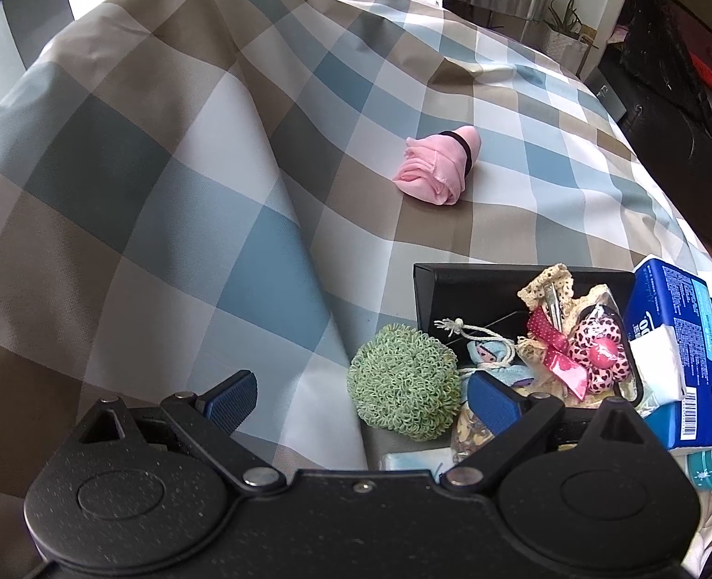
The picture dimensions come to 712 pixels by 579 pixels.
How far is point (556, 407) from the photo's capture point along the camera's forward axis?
80mm

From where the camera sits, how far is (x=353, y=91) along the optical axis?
307 millimetres

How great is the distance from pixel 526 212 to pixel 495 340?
15.1cm

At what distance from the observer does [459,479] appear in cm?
5.8

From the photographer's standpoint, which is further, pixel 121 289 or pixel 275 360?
pixel 275 360

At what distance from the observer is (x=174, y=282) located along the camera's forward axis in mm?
163

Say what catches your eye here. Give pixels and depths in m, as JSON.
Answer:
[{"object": "checked cloth", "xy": [184, 186], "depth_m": 0.164}, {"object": "black box", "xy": [472, 288], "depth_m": 0.193}, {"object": "green knitted ball", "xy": [402, 381], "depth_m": 0.162}, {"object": "pink cloth roll", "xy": [437, 165], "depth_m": 0.253}]

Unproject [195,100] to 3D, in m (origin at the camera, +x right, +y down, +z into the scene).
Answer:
(-0.093, -0.108, 0.161)

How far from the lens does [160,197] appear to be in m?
0.154

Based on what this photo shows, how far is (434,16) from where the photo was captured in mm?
448

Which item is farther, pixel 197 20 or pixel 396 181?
pixel 396 181

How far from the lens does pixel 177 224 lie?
0.163 meters

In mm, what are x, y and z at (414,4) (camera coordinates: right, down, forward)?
(101, -518, 464)

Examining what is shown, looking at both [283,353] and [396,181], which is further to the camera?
[396,181]

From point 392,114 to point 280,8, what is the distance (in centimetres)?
16.6

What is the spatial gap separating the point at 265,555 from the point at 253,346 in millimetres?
153

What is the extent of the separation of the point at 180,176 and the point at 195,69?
69mm

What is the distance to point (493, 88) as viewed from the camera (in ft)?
1.260
